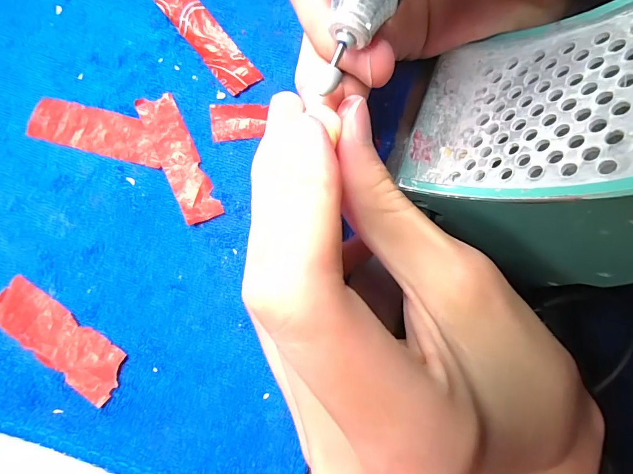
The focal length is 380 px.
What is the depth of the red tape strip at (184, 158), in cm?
15.9
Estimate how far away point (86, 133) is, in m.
0.16
